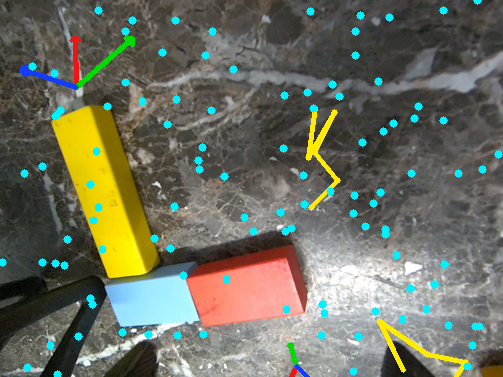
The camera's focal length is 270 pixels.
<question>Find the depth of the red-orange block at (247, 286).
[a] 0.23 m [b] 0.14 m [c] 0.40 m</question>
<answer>[b]</answer>
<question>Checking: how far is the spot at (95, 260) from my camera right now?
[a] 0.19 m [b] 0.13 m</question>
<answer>[a]</answer>
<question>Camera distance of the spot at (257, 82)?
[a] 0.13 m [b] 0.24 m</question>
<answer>[a]</answer>
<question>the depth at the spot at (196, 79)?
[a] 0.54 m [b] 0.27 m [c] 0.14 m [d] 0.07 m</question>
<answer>[c]</answer>
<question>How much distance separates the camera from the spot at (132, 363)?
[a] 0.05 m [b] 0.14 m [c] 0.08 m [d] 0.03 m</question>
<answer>[c]</answer>
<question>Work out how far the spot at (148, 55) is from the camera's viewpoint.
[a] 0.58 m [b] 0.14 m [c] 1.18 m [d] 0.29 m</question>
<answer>[b]</answer>
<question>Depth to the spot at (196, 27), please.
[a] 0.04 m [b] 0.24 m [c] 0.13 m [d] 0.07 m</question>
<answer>[c]</answer>
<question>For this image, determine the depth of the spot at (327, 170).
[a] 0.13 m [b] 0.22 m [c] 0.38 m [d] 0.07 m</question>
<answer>[a]</answer>
